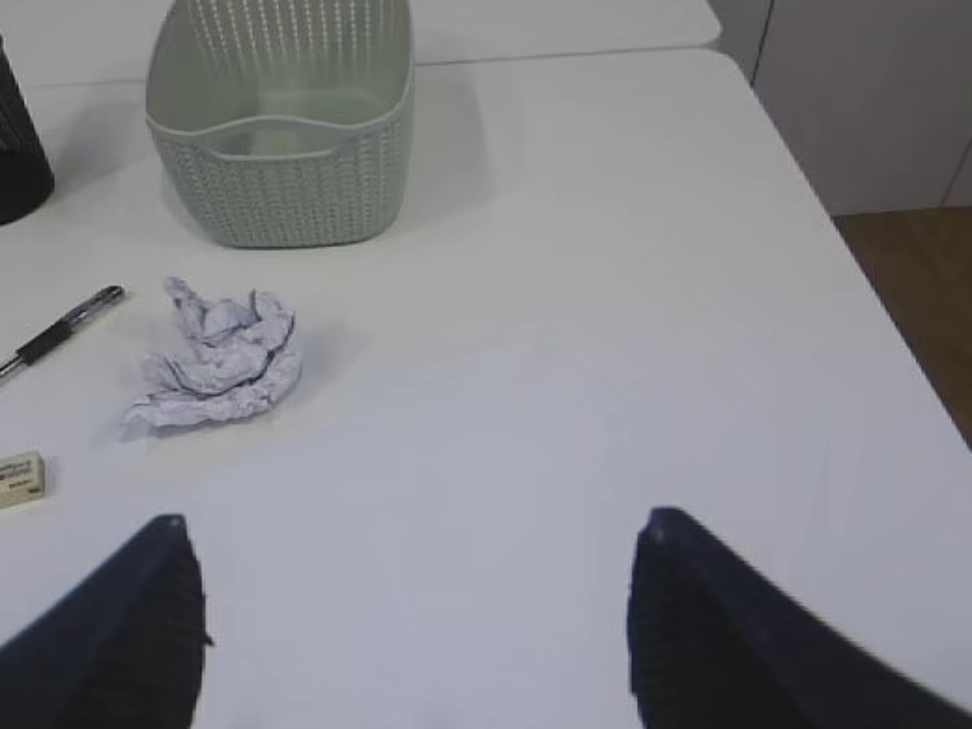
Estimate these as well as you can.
Prompt: Along the approach vector, what's the offset from the TCP to the paper at (214, 363), in cm?
Response: 32.7 cm

Prompt: Is the paper at (214, 363) left or right of the robot hand?
Response: left

